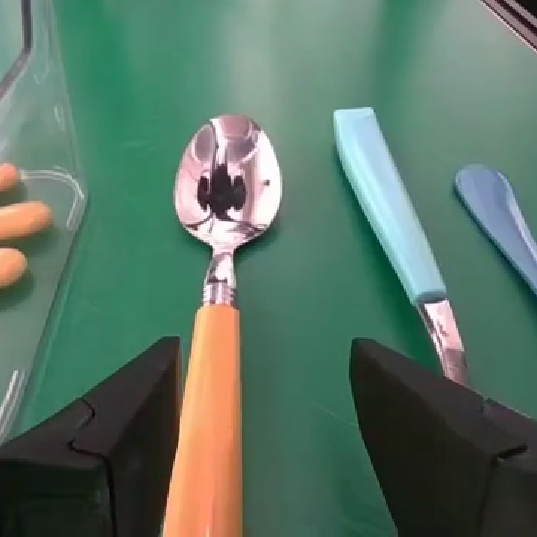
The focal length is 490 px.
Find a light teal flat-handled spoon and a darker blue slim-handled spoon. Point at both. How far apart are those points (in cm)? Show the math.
Light teal flat-handled spoon: pixel (391, 211), depth ≈ 16.7 cm
Darker blue slim-handled spoon: pixel (533, 269), depth ≈ 15.5 cm
Offset in the image plane ≈ 4.7 cm
Depth offset = 16.7 - 15.5 = 1.2 cm
Straight-line distance = sqrt(offset in the image plane^2 + depth offset^2) = sqrt(4.7^2 + 1.2^2) = 4.9 cm
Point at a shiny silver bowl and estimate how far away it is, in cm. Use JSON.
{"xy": [227, 187], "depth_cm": 17.7}
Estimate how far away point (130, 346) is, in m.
0.148
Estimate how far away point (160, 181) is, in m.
0.207
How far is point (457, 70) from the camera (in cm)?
26.6
